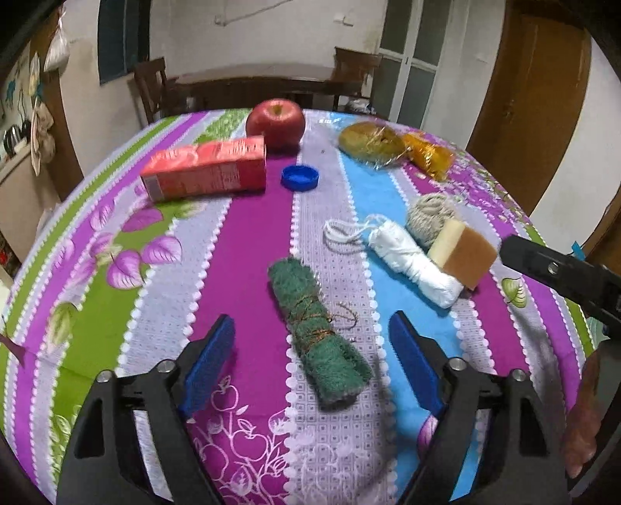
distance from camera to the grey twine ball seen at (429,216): 0.185 meters
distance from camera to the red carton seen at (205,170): 0.203 meters
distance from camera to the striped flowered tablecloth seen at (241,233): 0.193 meters
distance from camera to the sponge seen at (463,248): 0.150 meters
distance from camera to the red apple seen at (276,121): 0.260 meters
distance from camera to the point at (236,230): 0.195 meters
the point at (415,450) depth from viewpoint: 0.093 meters
